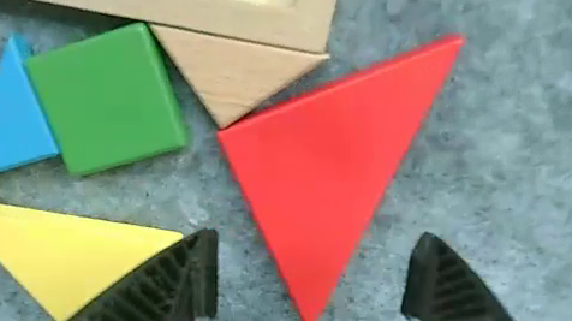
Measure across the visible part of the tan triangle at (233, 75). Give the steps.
True size ≈ 2.3 cm
Edge pixels: (225, 125), (239, 41)
Size in the image = √((239 − 225)² + (125 − 41)²) = 85 px
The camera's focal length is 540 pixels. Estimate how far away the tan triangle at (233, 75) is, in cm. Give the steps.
Depth = focal length × true size ÷ size in the image = 540 × 2.3 ÷ 85 = 14.6 cm
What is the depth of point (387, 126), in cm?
14.1
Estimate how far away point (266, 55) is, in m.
0.140
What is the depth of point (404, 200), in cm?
15.3
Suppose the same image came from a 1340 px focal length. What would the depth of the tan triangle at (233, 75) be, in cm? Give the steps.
Depth = focal length × true size ÷ size in the image = 1340 × 2.3 ÷ 85 = 36.3 cm
